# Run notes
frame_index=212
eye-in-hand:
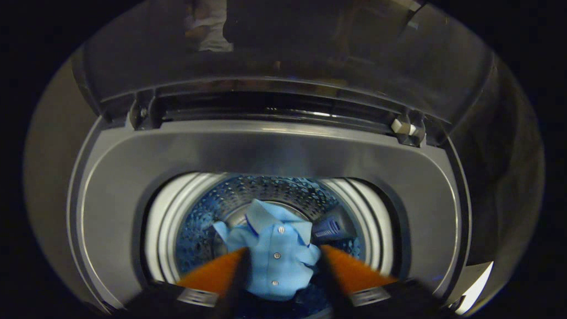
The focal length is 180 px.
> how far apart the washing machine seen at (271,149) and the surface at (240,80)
roughly 6.4 centimetres
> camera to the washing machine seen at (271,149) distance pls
It's about 13.9 centimetres away.
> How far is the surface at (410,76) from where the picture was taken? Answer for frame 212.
About 9.5 centimetres.
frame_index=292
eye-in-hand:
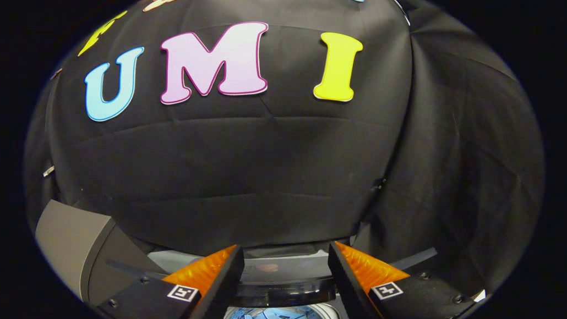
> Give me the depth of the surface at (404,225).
Around 60.9 centimetres.
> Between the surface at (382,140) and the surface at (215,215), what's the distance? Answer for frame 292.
It comes to 78.7 centimetres.
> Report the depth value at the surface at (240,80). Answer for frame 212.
10.9 centimetres.
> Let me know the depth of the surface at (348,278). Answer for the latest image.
About 8.0 centimetres from the camera.
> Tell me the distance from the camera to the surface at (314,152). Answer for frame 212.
Close to 14.3 centimetres.
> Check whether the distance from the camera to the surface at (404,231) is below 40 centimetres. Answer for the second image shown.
no
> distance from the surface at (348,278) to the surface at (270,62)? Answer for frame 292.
roughly 59.2 centimetres
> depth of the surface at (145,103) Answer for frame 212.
The camera is 10.9 centimetres from the surface at (145,103).
